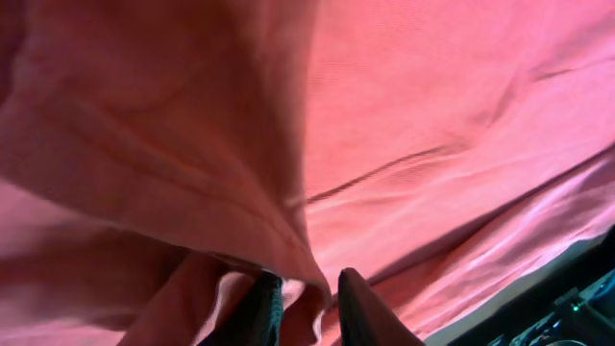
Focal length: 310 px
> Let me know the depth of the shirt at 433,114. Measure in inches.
5 inches
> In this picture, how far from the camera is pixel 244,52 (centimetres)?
9 centimetres
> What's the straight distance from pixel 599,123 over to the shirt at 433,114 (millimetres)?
168 millimetres
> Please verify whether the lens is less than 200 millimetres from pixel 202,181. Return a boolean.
True
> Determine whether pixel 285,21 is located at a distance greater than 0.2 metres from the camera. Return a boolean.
False
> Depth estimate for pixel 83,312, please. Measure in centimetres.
10 centimetres
